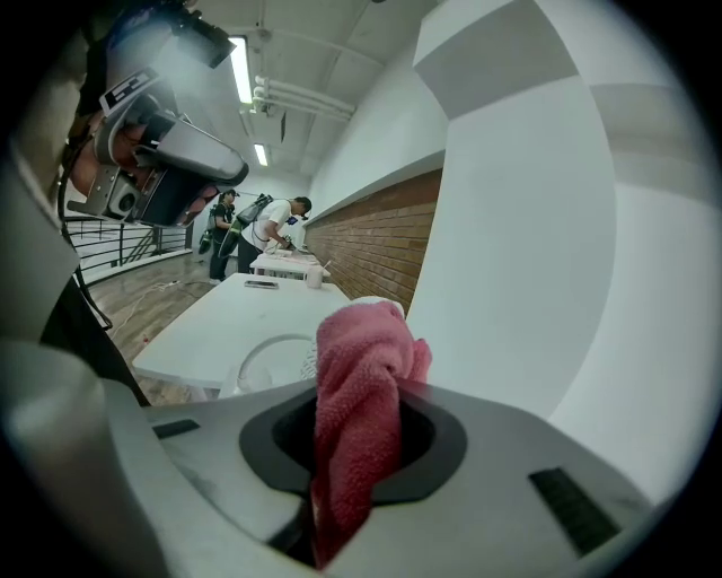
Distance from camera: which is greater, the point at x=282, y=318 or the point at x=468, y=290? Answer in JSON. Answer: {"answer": "point at x=282, y=318"}
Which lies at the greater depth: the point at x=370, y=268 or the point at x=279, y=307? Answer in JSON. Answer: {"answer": "point at x=370, y=268"}
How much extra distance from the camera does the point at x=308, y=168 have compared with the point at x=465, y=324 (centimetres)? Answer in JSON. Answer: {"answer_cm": 344.9}
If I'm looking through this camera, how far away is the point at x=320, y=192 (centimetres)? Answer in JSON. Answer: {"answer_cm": 249.1}
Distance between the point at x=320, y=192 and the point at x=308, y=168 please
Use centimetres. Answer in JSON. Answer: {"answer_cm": 212.6}
